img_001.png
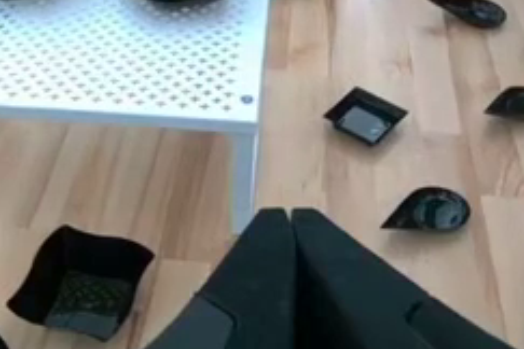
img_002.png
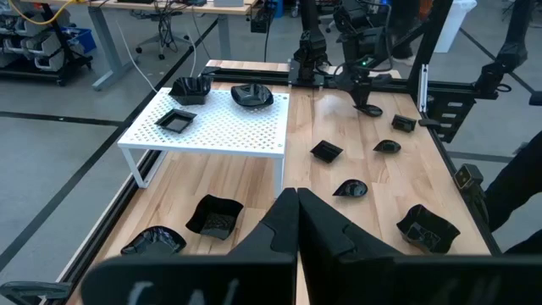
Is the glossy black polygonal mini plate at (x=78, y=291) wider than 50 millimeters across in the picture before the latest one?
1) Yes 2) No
1)
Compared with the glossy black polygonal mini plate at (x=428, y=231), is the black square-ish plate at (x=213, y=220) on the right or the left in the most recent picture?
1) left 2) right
1)
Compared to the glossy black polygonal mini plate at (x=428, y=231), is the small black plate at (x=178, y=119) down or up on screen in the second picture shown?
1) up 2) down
1)
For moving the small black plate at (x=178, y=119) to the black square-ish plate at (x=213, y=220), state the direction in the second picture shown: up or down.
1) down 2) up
1)
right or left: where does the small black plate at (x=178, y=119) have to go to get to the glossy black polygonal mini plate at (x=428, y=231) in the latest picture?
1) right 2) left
1)
